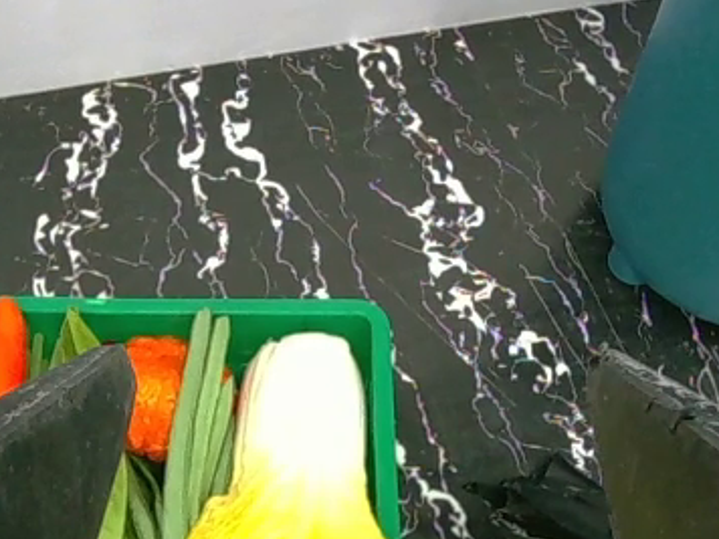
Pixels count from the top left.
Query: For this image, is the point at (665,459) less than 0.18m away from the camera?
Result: yes
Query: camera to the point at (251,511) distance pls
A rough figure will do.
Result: 0.38m
